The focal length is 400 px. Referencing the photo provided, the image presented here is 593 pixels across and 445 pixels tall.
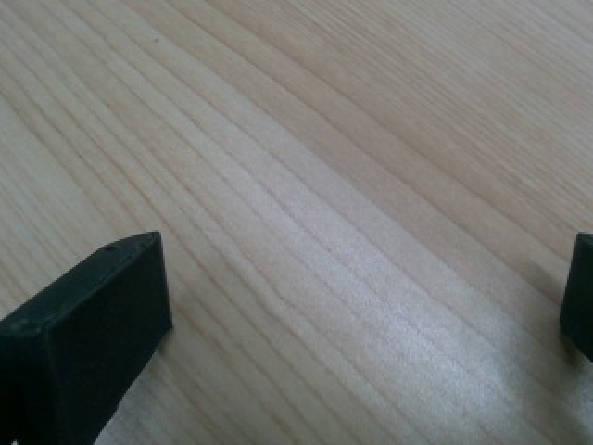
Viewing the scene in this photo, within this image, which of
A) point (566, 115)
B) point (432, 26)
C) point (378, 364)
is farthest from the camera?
point (432, 26)

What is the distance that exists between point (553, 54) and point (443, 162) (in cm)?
6.0

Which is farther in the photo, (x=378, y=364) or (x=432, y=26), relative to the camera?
(x=432, y=26)

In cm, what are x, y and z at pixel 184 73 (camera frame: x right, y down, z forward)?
(-3.6, -4.8, 13.3)

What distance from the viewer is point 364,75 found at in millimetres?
128

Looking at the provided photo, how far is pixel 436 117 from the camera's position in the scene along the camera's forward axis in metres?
0.118

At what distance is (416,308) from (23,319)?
0.249 ft

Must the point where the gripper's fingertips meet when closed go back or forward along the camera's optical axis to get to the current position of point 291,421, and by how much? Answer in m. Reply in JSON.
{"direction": "back", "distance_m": 0.025}

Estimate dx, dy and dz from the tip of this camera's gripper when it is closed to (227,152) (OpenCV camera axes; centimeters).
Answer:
(-3.7, -2.6, 0.7)

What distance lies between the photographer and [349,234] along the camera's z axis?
0.104 m

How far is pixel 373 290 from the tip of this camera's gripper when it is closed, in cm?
1.7

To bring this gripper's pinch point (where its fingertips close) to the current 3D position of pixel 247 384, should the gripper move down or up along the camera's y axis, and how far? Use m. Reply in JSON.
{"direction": "down", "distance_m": 0.030}

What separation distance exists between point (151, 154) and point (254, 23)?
6.1 cm

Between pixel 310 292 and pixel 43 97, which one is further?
pixel 43 97

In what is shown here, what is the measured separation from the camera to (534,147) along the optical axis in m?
0.111

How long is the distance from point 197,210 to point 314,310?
0.137 feet

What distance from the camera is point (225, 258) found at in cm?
10.4

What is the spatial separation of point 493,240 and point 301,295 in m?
0.051

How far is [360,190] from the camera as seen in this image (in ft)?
0.360

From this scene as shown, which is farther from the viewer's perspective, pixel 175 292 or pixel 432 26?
pixel 432 26

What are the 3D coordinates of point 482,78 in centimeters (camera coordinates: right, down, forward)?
(5.9, -4.6, 12.4)

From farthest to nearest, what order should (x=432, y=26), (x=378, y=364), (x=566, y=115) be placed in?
(x=432, y=26) → (x=566, y=115) → (x=378, y=364)

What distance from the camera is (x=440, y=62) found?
0.128 metres

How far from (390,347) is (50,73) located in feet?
0.445

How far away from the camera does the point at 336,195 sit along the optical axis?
10.9 centimetres

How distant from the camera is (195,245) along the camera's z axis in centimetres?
10.6

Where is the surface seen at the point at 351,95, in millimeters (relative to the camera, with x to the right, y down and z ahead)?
(17, -39, 124)
